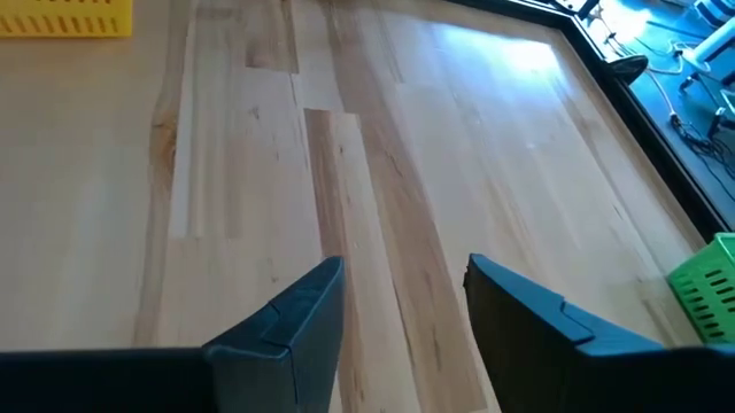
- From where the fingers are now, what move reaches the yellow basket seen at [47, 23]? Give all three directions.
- Left by 22.1 cm, up by 8.3 cm, forward by 16.8 cm.
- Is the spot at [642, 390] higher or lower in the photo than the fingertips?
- Lower.
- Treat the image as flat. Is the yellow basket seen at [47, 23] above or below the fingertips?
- Above.
